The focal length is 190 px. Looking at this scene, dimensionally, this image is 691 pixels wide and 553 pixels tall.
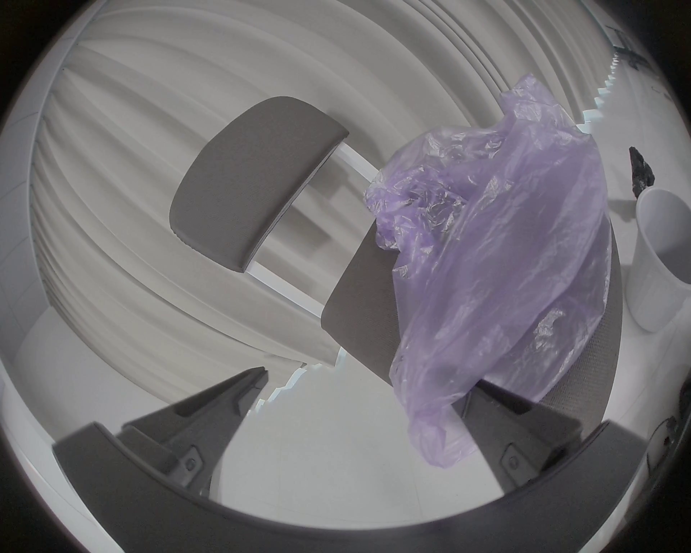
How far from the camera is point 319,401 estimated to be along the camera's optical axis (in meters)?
0.824

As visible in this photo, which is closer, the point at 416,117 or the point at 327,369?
the point at 416,117

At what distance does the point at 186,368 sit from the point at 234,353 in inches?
19.91

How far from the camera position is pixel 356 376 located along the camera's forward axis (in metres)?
0.755

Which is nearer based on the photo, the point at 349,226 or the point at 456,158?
the point at 456,158

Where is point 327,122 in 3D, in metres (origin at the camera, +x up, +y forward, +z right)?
(0.349, 0.341, -0.042)

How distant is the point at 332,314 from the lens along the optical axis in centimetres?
30.5

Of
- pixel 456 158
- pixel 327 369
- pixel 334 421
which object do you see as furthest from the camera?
pixel 327 369

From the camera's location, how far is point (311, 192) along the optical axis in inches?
19.37

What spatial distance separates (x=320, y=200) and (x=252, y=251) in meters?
0.282

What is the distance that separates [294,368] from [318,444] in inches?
20.66

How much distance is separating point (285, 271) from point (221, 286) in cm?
27.6

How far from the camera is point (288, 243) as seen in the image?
0.549 metres

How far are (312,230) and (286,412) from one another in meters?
1.082

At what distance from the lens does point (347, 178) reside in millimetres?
489

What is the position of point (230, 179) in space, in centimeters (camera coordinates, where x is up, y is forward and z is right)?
(17.4, 27.4, -20.5)

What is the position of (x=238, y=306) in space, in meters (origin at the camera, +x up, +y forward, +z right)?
(-0.112, 0.676, -0.428)

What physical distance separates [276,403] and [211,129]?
1501 mm

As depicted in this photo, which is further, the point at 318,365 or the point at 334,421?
the point at 318,365

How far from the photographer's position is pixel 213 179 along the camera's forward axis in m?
0.262

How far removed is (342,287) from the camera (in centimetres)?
32.7

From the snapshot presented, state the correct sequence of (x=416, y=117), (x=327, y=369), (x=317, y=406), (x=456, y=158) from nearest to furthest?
(x=456, y=158) < (x=416, y=117) < (x=317, y=406) < (x=327, y=369)

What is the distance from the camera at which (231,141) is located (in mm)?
270
